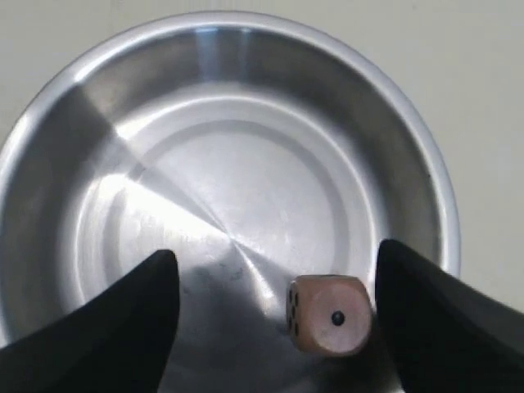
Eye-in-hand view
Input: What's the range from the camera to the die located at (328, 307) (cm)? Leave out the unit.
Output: 16.1
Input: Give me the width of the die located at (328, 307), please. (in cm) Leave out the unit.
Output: 3.7
